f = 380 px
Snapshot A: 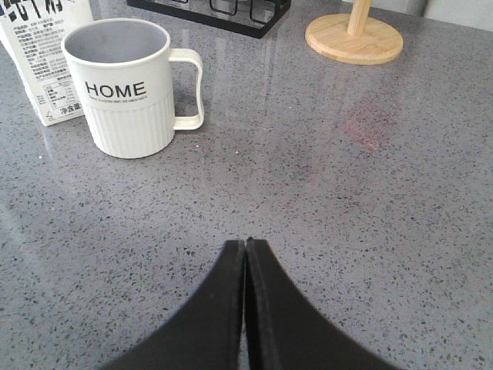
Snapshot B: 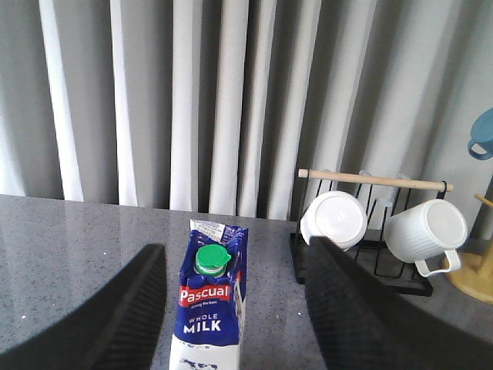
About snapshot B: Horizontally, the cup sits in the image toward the right.
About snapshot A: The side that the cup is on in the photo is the left.
